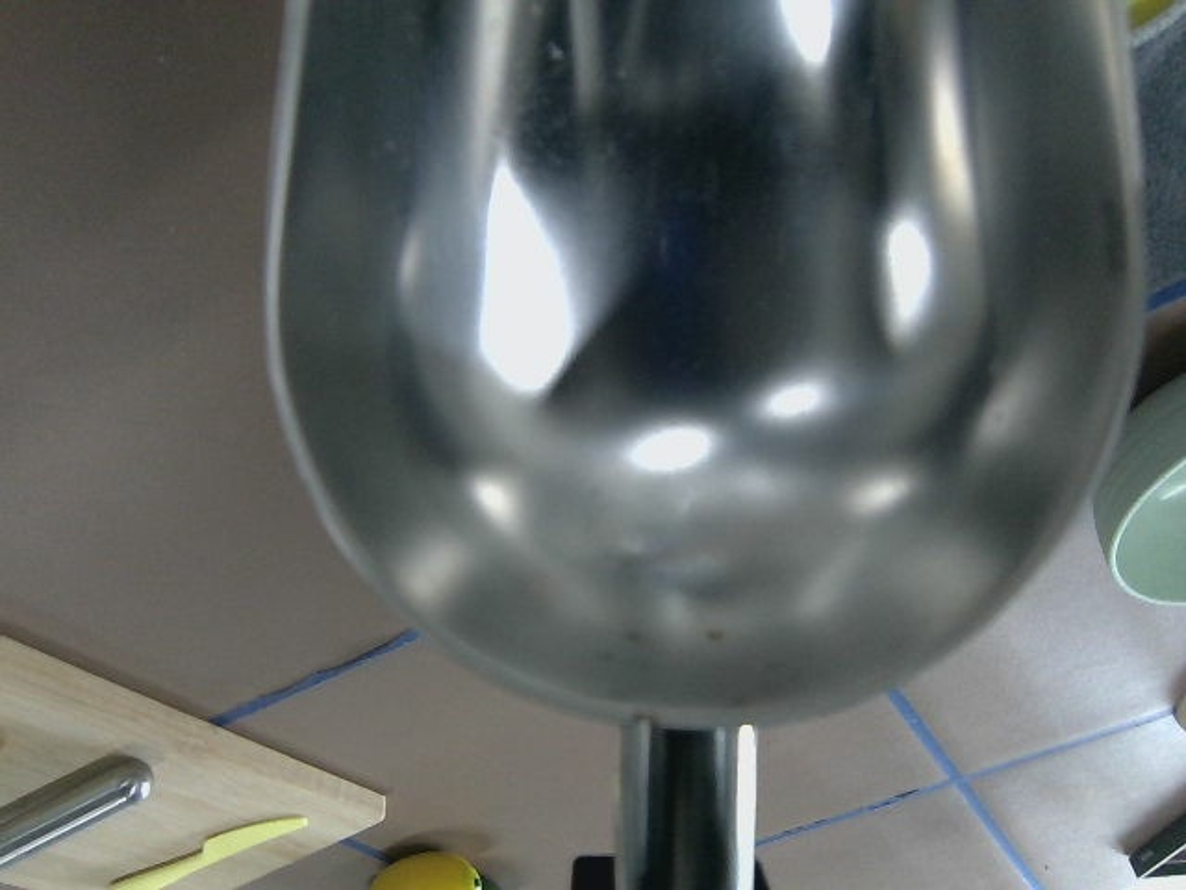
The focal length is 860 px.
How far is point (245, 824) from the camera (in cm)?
55.3
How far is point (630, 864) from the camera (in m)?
0.11
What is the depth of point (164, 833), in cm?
54.8
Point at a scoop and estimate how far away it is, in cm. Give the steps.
Pixel: (549, 329)
Endpoints: (293, 445), (1107, 445)
Size in the image = 1107 - 293 = 814 px
Real size ≈ 13.0 cm
Depth = focal length × real size / size in the image = 860 × 13.0 / 814 = 13.7 cm
